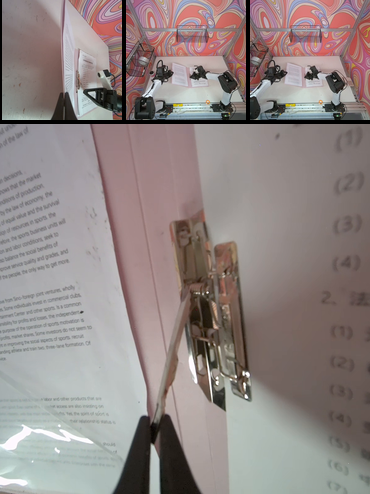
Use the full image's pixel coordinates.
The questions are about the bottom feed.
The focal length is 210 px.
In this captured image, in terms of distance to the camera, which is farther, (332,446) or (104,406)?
(104,406)

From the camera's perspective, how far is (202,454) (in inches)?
5.95

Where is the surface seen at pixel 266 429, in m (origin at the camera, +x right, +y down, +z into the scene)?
(0.038, 0.055, 0.108)

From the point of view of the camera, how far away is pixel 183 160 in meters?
0.095

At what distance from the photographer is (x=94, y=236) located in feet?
0.406

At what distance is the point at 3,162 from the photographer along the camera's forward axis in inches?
4.64

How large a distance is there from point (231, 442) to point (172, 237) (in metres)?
0.114

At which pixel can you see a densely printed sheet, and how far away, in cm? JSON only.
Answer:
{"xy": [11, 268], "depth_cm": 13.5}

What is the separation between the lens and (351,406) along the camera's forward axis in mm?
81

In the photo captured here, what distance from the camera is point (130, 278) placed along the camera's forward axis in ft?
0.424

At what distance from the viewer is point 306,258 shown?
0.252ft

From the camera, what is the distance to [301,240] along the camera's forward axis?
0.076 m

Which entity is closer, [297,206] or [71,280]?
[297,206]

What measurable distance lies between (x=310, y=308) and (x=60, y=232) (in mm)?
141

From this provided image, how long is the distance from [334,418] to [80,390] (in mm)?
156

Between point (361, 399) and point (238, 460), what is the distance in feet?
0.254

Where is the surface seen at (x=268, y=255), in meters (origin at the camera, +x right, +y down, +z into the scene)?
(0.031, -0.019, 0.084)

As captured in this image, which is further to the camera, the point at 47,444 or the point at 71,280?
the point at 47,444

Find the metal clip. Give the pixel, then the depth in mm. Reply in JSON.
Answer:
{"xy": [217, 316], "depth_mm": 107}
